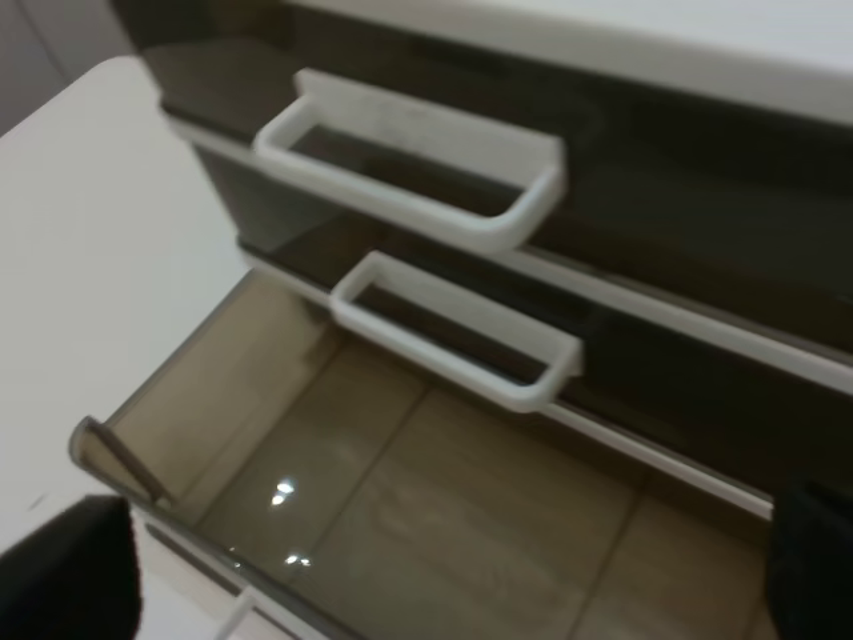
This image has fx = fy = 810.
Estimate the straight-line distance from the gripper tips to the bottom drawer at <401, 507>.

33.2 cm

